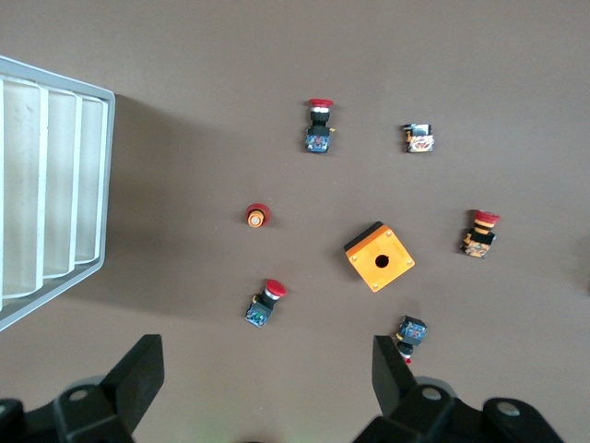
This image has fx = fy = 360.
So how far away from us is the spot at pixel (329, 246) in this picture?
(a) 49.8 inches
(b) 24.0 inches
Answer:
b
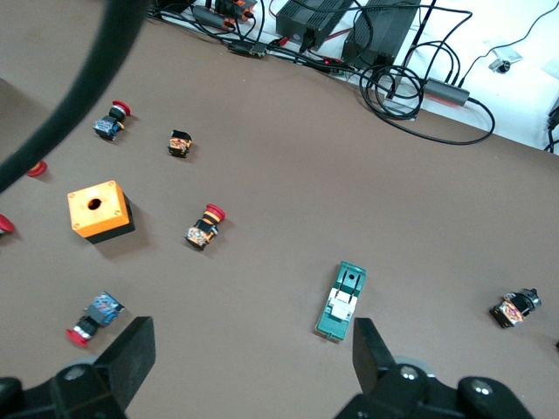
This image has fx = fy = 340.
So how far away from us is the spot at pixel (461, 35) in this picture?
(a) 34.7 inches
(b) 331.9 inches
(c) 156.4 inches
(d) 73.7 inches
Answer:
a
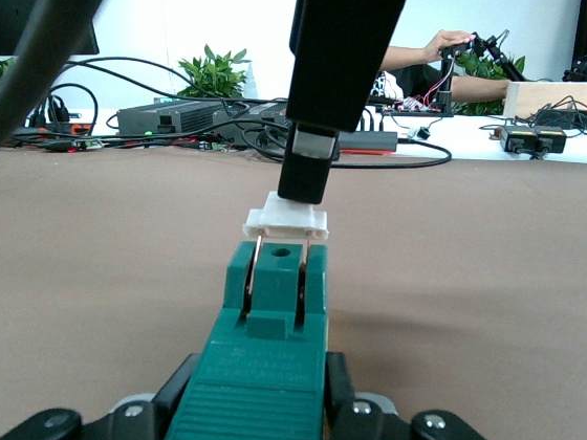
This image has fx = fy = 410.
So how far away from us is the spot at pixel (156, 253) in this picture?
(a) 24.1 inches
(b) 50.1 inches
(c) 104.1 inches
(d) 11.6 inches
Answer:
d
